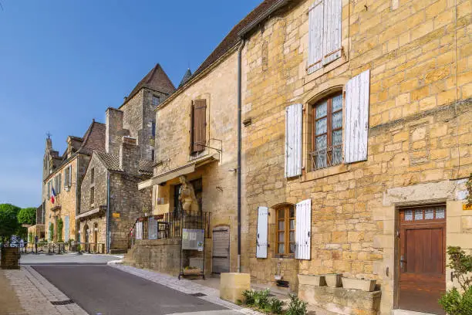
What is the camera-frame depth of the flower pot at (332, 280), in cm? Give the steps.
Edge pixels: (325, 280), (341, 280)
Actual size across the line of sight ~ 28.6 cm
Size in pixels = 341 - 325 = 16 px
Focal length ~ 420 px
Depth = focal length * actual size / size in pixels = 420 * 28.6 / 16 = 750.8 cm
